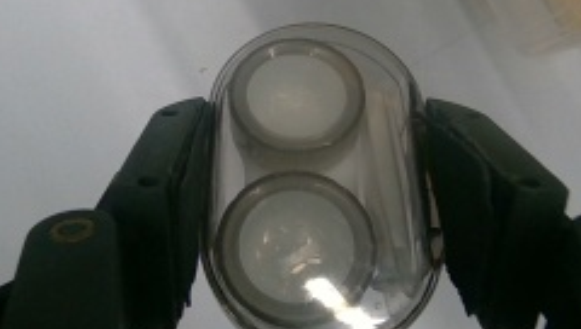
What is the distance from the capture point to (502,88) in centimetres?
28.9

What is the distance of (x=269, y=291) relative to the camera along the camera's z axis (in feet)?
0.240

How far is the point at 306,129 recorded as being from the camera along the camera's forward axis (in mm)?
83

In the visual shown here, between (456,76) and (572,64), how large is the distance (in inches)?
2.60

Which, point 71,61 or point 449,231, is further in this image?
point 71,61

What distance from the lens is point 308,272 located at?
7.4 cm

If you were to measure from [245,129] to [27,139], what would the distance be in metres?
0.229

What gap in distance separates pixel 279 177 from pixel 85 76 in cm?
22.7

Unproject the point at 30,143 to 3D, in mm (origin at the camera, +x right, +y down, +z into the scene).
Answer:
(-137, -11, 271)

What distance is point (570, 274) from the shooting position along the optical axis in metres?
0.067

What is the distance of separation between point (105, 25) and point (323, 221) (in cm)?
23.7

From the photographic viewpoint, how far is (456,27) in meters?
0.286

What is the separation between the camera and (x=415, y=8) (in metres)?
0.284

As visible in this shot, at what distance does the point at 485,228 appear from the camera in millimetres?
74

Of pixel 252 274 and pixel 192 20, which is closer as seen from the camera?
pixel 252 274

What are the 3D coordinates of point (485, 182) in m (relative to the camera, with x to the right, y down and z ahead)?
(0.027, 0.002, 0.074)
